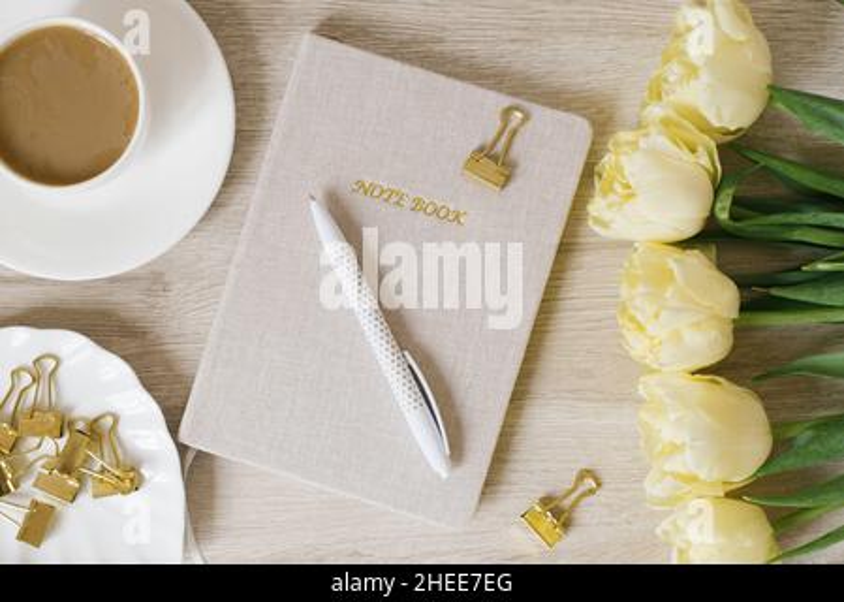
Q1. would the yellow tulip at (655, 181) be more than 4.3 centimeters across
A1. yep

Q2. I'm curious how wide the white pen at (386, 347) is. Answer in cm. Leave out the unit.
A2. 1.2

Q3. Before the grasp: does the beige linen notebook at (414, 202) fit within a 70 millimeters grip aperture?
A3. nope

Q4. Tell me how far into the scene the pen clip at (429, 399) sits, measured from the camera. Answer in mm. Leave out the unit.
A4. 683

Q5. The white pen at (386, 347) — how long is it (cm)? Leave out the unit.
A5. 14.7

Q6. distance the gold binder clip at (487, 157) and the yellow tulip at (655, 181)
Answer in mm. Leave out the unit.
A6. 96

